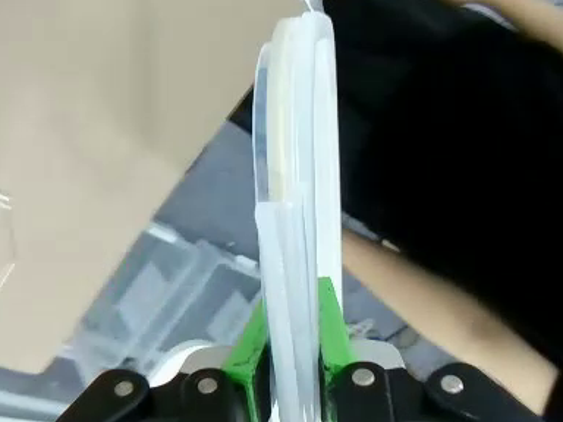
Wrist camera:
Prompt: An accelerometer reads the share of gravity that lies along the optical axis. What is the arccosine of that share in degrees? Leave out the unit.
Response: 47

